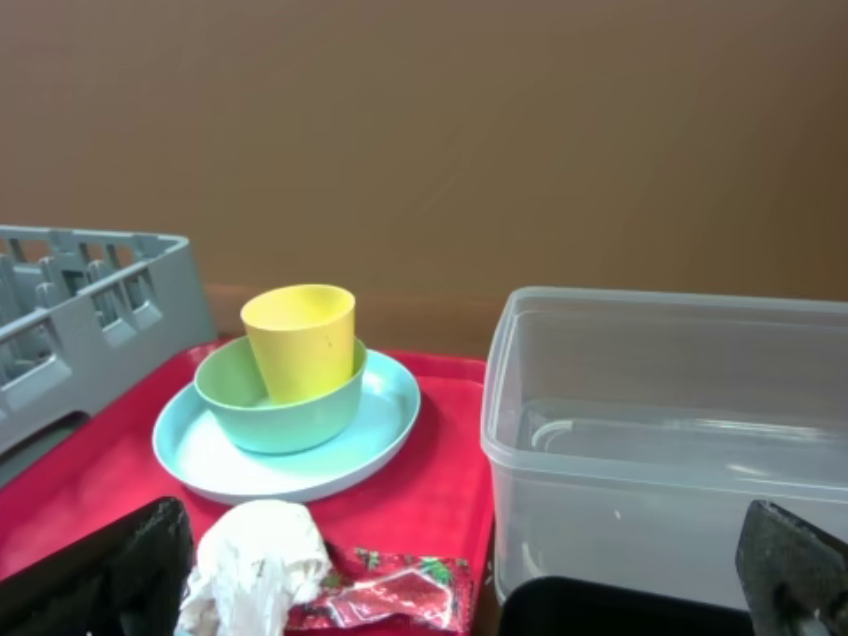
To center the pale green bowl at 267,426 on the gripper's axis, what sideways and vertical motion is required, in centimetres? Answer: Left by 12.6 cm, down by 14.2 cm
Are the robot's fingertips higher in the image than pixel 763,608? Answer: Yes
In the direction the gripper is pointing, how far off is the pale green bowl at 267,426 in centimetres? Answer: ~22.7 cm
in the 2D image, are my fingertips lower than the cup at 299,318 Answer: Yes
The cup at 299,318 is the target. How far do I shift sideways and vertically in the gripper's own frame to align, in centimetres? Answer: Left by 11.6 cm, down by 9.5 cm
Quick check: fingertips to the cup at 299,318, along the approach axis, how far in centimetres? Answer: ~28.7 cm
